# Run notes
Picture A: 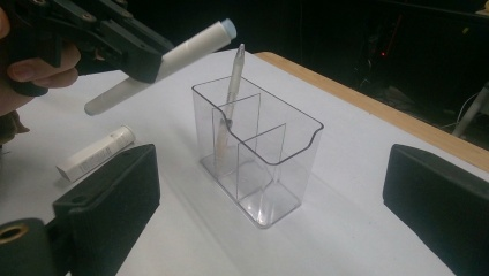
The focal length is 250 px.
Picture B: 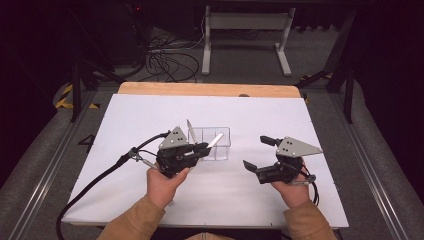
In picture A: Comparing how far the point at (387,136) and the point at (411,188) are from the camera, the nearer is the point at (411,188).
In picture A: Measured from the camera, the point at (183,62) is 0.163 m away.
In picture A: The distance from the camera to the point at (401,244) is 0.238 m.
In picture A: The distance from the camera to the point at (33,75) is 0.183 m.
